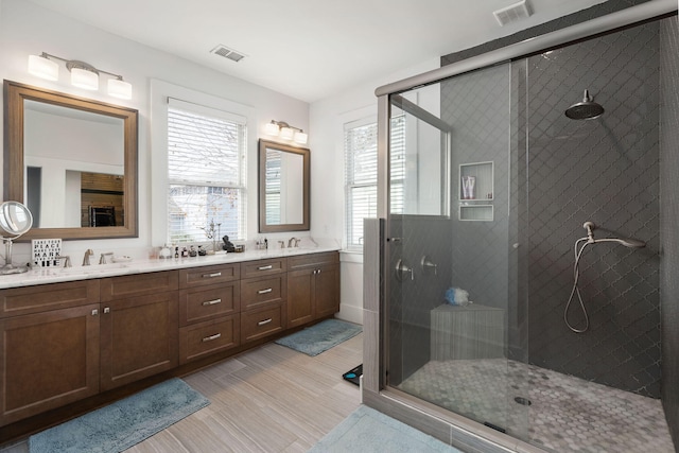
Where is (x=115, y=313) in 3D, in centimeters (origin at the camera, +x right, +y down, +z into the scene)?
(-147, 57, 209)

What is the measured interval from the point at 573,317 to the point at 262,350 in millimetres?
2551

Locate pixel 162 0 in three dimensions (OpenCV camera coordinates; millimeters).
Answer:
(-1238, -1584, 2234)

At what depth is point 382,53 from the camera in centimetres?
301

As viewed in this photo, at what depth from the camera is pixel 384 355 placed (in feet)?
6.75

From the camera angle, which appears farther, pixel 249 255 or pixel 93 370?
pixel 249 255

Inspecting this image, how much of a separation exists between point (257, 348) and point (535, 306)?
2.41 metres

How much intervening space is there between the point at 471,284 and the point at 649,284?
1.11 m

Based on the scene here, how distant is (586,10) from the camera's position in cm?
227

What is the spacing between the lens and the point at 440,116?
2158 mm

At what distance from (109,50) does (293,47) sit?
4.89 feet

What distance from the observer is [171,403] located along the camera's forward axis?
6.85 ft

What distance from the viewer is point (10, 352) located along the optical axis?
67.8 inches

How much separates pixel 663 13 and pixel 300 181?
3351 mm

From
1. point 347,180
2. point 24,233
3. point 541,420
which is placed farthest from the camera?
point 347,180

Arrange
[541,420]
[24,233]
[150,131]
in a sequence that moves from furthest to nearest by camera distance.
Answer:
[150,131]
[24,233]
[541,420]

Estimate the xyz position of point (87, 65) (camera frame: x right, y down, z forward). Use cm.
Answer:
(-191, -122, 242)

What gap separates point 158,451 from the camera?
5.49 feet

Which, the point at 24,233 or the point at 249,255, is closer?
the point at 24,233

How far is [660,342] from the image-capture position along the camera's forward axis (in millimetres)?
2012

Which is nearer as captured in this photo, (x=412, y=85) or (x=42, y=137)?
(x=412, y=85)

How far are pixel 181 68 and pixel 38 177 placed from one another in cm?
152

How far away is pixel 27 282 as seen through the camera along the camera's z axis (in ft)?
5.76
